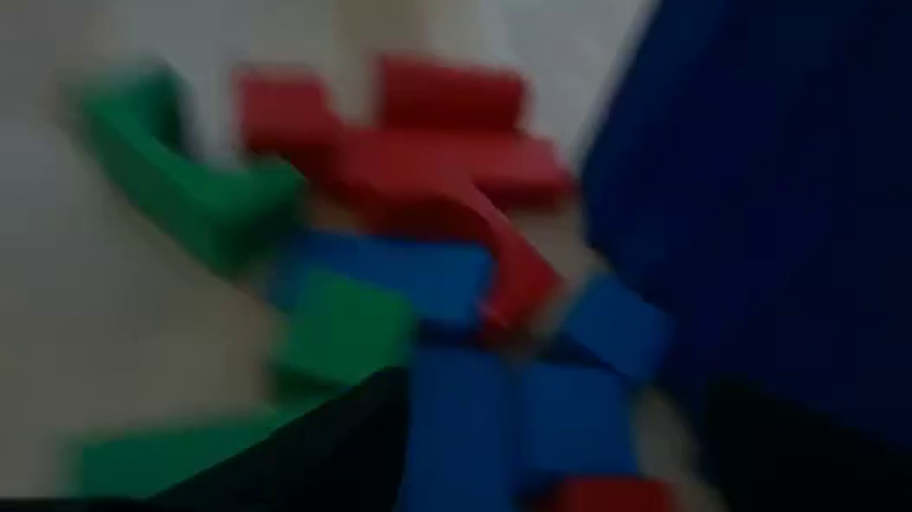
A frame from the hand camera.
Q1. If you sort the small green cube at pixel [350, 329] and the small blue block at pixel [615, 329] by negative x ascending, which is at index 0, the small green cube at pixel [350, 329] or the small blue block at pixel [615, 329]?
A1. The small blue block.

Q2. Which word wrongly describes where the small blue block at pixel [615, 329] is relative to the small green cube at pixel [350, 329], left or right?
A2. Left.

